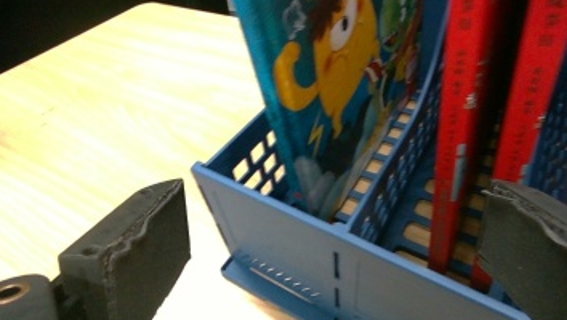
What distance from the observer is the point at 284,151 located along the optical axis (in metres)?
0.186

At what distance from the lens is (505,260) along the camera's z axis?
7.8cm

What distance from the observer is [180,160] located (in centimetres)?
32.6

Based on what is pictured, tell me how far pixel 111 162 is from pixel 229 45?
23.0 cm

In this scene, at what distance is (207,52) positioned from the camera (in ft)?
1.550

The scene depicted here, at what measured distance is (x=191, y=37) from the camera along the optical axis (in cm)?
50.9

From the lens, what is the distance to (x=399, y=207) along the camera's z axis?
0.252 meters

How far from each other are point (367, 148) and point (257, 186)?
9.8 centimetres

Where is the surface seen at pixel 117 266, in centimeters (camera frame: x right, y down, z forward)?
(-3.0, 1.9, 6.3)

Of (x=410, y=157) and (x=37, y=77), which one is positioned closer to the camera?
(x=410, y=157)

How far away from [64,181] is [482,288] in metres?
0.346

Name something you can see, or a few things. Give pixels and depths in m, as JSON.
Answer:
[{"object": "cartoon-covered book", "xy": [333, 69], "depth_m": 0.200}, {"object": "red books", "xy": [465, 116], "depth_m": 0.134}]

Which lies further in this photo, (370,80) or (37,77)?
(37,77)

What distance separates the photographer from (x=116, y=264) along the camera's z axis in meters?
0.063

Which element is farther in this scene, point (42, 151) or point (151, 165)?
point (42, 151)

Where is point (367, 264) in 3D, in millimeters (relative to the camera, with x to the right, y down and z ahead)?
(35, 43, 139)

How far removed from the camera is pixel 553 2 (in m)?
0.095

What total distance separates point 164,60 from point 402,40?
1.043 ft
